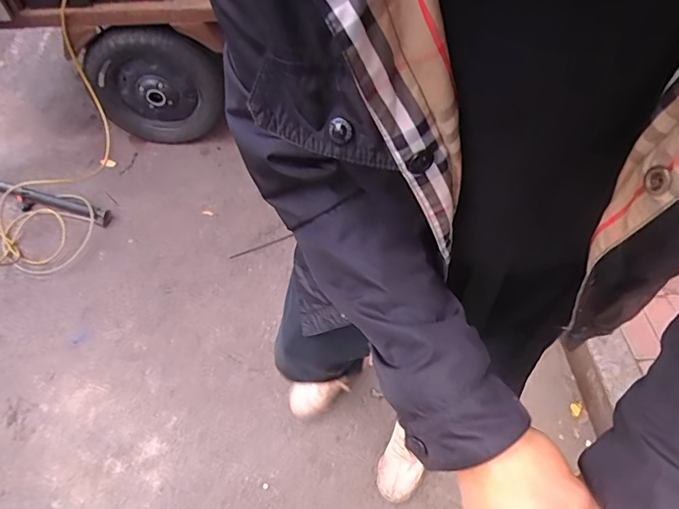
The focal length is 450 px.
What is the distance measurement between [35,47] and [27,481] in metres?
2.00

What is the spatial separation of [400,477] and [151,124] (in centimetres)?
159.6

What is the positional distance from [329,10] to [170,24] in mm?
1504

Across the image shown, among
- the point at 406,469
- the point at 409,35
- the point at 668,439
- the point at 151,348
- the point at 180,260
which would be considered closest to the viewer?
the point at 409,35

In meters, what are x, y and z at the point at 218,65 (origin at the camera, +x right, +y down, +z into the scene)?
(-0.458, -0.718, 1.701)

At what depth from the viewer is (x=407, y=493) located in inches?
45.61

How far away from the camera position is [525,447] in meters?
0.31

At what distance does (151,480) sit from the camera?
1.15 meters

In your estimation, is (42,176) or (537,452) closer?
(537,452)

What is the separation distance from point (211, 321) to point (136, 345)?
8.96 inches

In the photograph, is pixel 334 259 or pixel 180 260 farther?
pixel 180 260

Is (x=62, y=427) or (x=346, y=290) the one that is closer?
(x=346, y=290)

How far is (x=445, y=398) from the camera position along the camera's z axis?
0.31 m

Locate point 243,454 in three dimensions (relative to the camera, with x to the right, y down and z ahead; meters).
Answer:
(-0.258, 0.540, 1.205)

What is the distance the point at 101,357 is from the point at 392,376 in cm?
126.0

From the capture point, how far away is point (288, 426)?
1262 millimetres

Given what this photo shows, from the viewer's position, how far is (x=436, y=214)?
27.8 centimetres

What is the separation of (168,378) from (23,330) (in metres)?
0.46

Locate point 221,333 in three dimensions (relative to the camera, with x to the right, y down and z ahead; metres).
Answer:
(-0.371, 0.246, 1.400)

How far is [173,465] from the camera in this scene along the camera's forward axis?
117.9cm

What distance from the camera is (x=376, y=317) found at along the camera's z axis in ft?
1.10

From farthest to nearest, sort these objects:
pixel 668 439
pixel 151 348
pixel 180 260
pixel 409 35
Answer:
1. pixel 180 260
2. pixel 151 348
3. pixel 668 439
4. pixel 409 35

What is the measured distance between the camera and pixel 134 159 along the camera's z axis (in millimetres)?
1797
